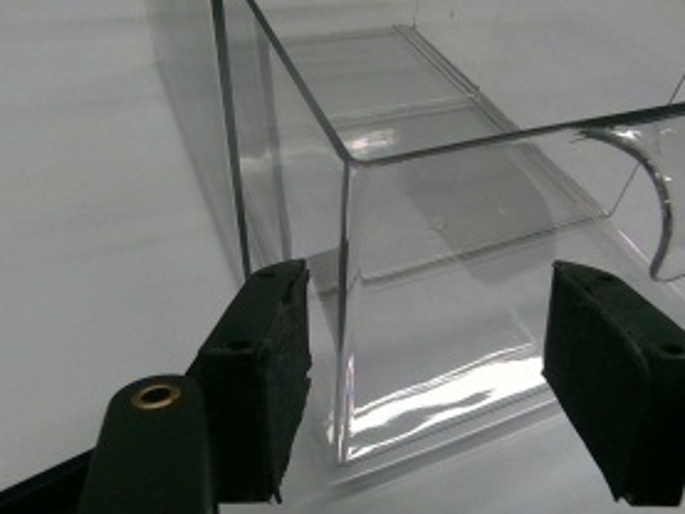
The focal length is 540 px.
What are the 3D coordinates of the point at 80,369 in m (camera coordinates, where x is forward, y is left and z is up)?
(0.167, 0.080, -0.034)

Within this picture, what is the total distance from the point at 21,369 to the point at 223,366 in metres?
0.125

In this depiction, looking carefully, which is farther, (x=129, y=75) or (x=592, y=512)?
(x=129, y=75)

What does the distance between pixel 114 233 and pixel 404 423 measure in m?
0.129

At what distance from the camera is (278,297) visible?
8.8 centimetres

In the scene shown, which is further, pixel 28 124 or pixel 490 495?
pixel 28 124

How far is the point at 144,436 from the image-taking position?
62mm

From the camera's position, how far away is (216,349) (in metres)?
0.073

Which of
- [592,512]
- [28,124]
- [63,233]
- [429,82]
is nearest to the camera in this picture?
[592,512]

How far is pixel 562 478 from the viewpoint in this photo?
0.487 feet

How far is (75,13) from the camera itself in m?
0.335

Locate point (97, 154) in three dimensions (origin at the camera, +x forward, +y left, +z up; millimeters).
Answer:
(242, 106, 45)

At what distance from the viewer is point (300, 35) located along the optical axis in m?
0.328

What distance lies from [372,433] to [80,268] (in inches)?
4.68

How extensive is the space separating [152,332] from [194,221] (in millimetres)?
54

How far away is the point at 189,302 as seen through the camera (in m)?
0.186

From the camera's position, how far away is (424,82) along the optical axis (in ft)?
0.978

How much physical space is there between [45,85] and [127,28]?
7.1 centimetres

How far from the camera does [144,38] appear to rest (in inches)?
12.55

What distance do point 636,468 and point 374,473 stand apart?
0.293 ft

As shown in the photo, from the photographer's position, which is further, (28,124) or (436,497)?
(28,124)

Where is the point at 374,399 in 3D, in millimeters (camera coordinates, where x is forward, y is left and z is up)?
(163, -10, -44)

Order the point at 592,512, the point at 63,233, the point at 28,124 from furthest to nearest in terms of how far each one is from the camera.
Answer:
the point at 28,124 > the point at 63,233 > the point at 592,512
